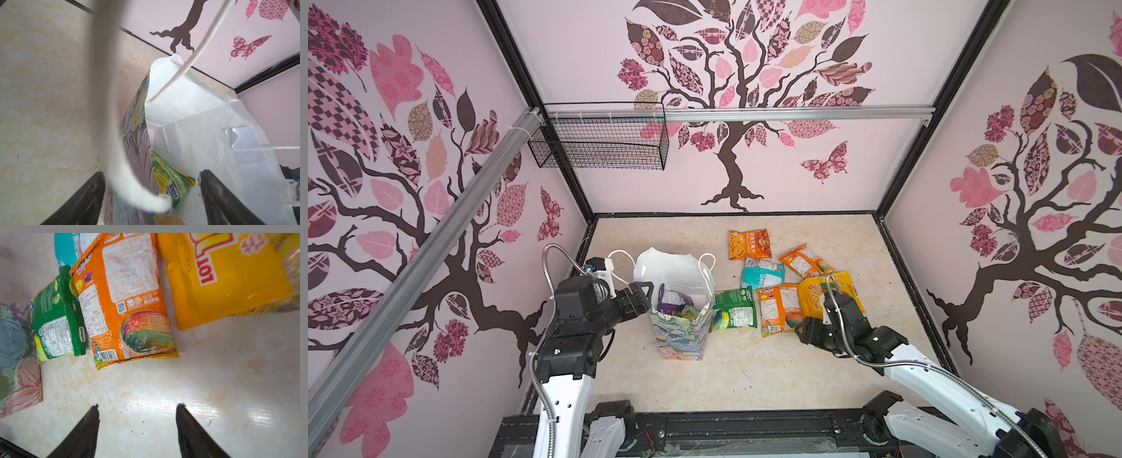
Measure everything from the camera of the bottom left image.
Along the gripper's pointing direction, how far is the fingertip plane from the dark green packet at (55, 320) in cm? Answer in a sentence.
Along the tool axis, the dark green packet at (55, 320) sits beyond the tool tip by 13.8 cm.

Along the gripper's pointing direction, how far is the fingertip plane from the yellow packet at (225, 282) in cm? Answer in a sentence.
Along the tool axis, the yellow packet at (225, 282) sits beyond the tool tip by 3.0 cm.

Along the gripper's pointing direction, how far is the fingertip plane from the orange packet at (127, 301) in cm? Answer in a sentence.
Along the tool axis, the orange packet at (127, 301) sits beyond the tool tip by 8.5 cm.

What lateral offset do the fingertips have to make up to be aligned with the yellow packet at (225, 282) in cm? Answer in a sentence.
The lateral offset of the yellow packet at (225, 282) from the gripper fingertips is 6.1 cm right.

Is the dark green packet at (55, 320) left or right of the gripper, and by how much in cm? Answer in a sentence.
The side offset from the fingertips to the dark green packet at (55, 320) works out to 13.1 cm left.

